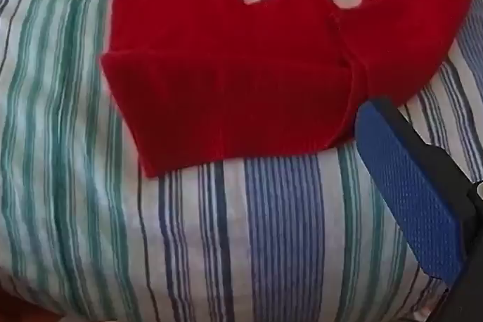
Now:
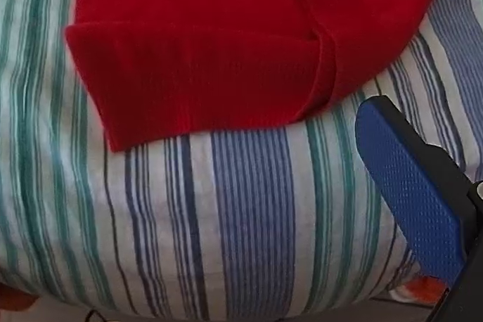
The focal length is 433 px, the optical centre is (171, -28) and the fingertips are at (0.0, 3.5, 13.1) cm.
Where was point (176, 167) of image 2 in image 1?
[209, 193]
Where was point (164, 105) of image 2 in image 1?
[198, 132]
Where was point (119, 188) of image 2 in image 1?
[152, 213]
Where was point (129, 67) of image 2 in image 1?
[164, 95]
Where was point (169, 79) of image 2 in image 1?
[203, 107]
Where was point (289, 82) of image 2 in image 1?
[321, 110]
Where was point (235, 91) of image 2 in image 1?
[269, 118]
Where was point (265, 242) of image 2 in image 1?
[294, 265]
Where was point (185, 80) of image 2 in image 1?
[219, 108]
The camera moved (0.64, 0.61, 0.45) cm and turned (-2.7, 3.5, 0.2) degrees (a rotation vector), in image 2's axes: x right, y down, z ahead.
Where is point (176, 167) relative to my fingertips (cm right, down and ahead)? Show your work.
Same point in image 1: (209, 193)
Lens distortion: too large to triangulate
Depth by eye ~ 27.0 cm
Right of the camera ~ 0.3 cm
Down from the camera ~ 13.1 cm
Offset = (right, down, depth) - fingertips = (0.3, 13.1, 27.0) - (0.0, 3.5, 13.1) = (0.3, 9.6, 13.9) cm
Between the fingers? no
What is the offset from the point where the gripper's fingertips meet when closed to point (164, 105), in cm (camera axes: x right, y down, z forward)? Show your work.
Same point in image 1: (198, 132)
Lens distortion: small
Corrected for the turn = (198, 132) rotated by (2.7, -3.5, -0.2) degrees = (172, 109)
Parallax in x = 172 - 164 = 8 px, too small to triangulate
Depth by eye ~ 28.1 cm
Right of the camera ~ -0.5 cm
Down from the camera ~ 8.9 cm
Offset = (right, down, depth) - fingertips = (-0.5, 8.9, 28.1) - (0.0, 3.5, 13.1) = (-0.5, 5.4, 15.0) cm
Between the fingers? no
